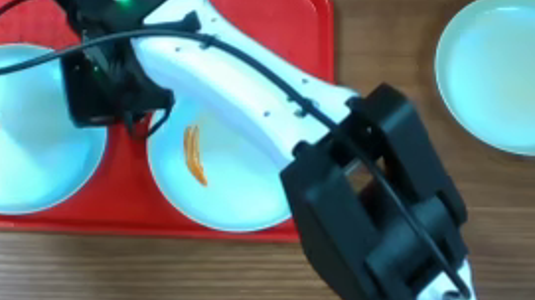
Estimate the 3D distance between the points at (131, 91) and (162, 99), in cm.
6.0
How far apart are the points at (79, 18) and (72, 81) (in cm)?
9.2
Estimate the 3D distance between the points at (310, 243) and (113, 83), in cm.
27.6
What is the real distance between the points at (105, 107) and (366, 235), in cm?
35.1
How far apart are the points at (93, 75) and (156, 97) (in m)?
0.067
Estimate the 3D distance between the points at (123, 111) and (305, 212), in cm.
32.6
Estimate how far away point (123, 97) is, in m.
0.808
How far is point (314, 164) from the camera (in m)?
0.529
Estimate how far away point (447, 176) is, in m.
0.564
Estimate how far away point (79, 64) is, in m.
0.841
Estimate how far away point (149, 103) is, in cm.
84.4
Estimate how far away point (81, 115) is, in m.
0.826
